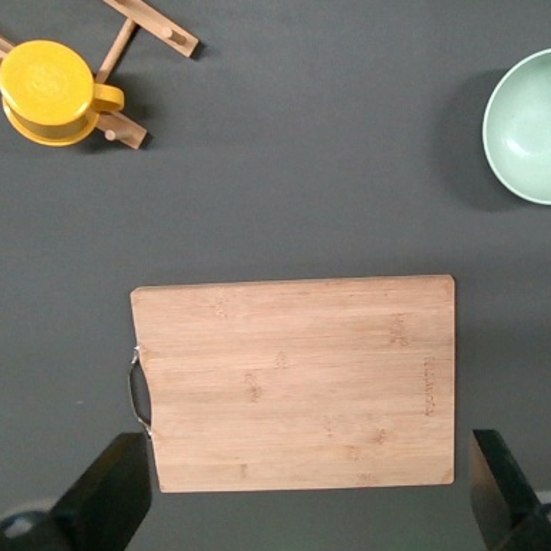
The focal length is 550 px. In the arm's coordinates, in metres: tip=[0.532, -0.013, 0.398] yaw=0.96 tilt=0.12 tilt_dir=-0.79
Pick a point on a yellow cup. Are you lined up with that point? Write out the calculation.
Yellow cup: at (51, 98)
Going straight down, the gripper lands at: (344, 235)
Offset right in the image ≈ -0.225 m
Offset up in the image ≈ 0.131 m
Image right, in the arm's axes = (cos(yaw), sin(yaw)) = (cos(0.96), sin(0.96)) = (0.574, 0.819)
Image up, in the arm's axes = (-sin(yaw), cos(yaw)) = (-0.819, 0.574)
Move = offset right * image right + offset up * image up = -0.225 * (0.574, 0.819) + 0.131 * (-0.819, 0.574) = (-0.236, -0.109) m
Goal = tip + move = (0.532, -0.013) + (-0.236, -0.109) = (0.296, -0.122) m
Length of the move = sqrt((-0.236)^2 + (-0.109)^2) = 0.260 m
Lined up (within 0.02 m)? 0.260 >= 0.02, so no
